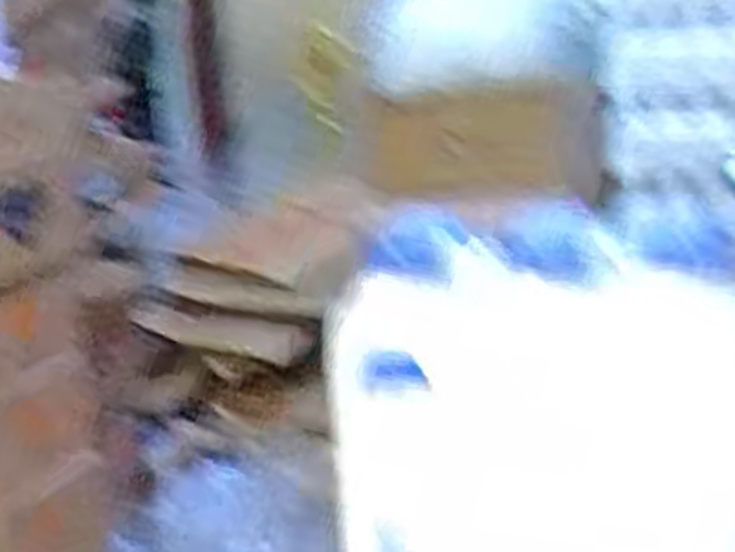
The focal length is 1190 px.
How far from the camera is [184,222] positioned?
2.673 metres

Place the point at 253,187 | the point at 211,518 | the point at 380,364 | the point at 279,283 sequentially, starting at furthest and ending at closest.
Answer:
1. the point at 253,187
2. the point at 279,283
3. the point at 211,518
4. the point at 380,364

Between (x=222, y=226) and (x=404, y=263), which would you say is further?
(x=222, y=226)

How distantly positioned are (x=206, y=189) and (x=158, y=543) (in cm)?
94.5

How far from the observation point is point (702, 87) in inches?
76.25

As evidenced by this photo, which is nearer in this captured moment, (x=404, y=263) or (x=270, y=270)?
(x=404, y=263)

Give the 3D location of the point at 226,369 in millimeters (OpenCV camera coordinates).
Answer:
(-291, 192, 2450)

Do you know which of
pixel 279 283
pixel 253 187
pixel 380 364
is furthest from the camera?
pixel 253 187

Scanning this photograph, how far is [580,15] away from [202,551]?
4.514 ft

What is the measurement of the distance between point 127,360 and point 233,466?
1.052ft

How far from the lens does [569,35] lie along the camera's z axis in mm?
2646

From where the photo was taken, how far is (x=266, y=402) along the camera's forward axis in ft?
7.973

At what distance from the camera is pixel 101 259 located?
8.156ft

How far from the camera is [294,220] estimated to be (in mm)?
2655

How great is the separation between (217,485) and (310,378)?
308 millimetres

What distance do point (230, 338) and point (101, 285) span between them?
0.964 feet

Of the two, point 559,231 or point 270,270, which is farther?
point 270,270

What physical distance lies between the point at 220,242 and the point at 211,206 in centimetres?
18.7

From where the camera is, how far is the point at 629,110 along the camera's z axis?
79.07 inches

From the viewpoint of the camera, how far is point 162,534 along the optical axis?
2198mm

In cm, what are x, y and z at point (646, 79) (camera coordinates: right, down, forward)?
(47.0, -33.1, 202.0)

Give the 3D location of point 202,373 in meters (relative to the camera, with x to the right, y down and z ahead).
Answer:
(-0.340, 0.200, 2.449)

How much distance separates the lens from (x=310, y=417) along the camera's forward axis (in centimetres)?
238.6
